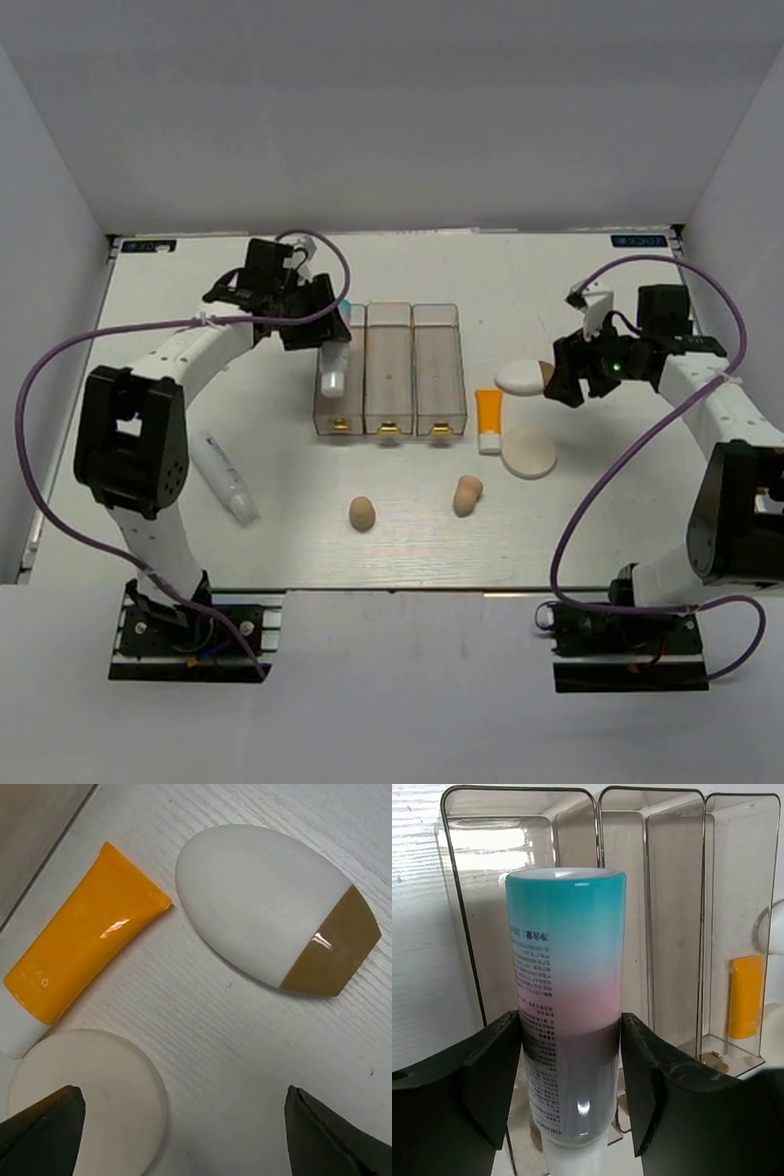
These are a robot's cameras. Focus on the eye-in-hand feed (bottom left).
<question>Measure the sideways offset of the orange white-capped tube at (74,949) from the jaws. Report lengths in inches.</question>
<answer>left 2.3 inches</answer>
